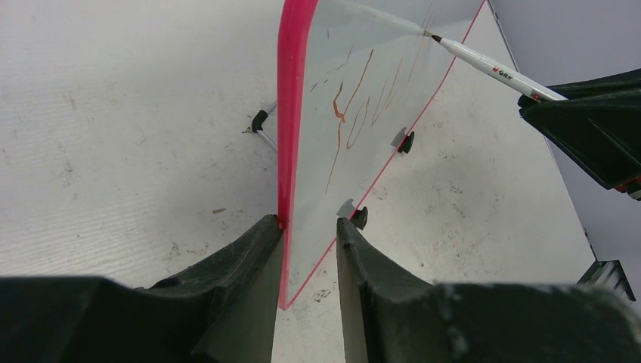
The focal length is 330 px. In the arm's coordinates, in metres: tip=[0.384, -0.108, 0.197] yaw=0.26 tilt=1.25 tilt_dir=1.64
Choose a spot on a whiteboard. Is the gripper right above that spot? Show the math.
Whiteboard: at (363, 71)
Going straight down, the gripper lands at: (295, 227)
Offset right in the image ≈ 0.006 m
Offset up in the image ≈ 0.061 m
Image right, in the arm's axes = (cos(yaw), sin(yaw)) = (cos(0.26), sin(0.26)) = (0.966, 0.257)
Image up, in the arm's axes = (-sin(yaw), cos(yaw)) = (-0.257, 0.966)
Move = offset right × image right + offset up × image up = 0.006 × (0.966, 0.257) + 0.061 × (-0.257, 0.966) = (-0.010, 0.060) m
Target = tip + move = (0.384, -0.108) + (-0.010, 0.060) = (0.374, -0.048) m
Length of the move = √((-0.010)² + 0.060²) = 0.061 m
Lined up (within 0.02 m)? 0.061 ≥ 0.02, so no
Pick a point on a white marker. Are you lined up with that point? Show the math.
White marker: at (477, 60)
Going straight down, the gripper lands at: (295, 227)
Offset right in the image ≈ 0.115 m
Offset up in the image ≈ 0.121 m
Image right, in the arm's axes = (cos(yaw), sin(yaw)) = (cos(0.26), sin(0.26)) = (0.966, 0.257)
Image up, in the arm's axes = (-sin(yaw), cos(yaw)) = (-0.257, 0.966)
Move = offset right × image right + offset up × image up = 0.115 × (0.966, 0.257) + 0.121 × (-0.257, 0.966) = (0.080, 0.146) m
Target = tip + move = (0.384, -0.108) + (0.080, 0.146) = (0.464, 0.038) m
Length of the move = √(0.080² + 0.146²) = 0.166 m
Lined up (within 0.02 m)? 0.166 ≥ 0.02, so no
